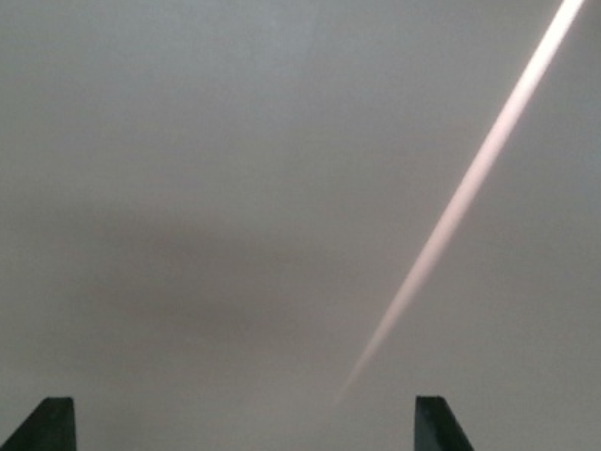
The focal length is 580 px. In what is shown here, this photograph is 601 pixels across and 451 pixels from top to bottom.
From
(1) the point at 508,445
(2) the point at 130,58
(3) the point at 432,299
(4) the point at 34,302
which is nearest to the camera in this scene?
(2) the point at 130,58

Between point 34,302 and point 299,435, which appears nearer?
point 34,302

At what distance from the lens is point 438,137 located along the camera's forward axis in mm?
662

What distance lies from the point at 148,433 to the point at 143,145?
1.140ft

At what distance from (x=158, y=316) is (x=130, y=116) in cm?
23.1

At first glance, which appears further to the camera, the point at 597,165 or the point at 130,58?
the point at 597,165

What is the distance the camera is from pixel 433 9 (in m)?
0.63

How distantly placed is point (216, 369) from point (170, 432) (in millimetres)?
97

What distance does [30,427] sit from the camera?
0.14m

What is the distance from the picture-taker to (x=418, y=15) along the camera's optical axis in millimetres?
628

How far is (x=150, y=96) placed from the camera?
24.21 inches

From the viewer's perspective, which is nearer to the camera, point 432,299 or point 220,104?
point 220,104

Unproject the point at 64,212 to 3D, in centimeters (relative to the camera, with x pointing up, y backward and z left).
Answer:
(1.5, -63.2, 26.3)

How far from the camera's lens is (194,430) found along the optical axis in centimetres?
70.9

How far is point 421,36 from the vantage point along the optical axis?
0.63 metres

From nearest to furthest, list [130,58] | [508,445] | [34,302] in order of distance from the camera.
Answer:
[130,58]
[34,302]
[508,445]

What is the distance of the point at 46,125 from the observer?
610mm

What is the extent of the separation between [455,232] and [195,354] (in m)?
0.34

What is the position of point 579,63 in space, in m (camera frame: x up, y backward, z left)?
(0.187, -0.661, -0.322)

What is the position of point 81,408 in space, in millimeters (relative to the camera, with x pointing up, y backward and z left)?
(-216, -686, 260)

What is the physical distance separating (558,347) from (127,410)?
1.758 ft

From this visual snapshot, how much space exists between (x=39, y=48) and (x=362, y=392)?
0.54m

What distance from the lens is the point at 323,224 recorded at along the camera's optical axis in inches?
26.34
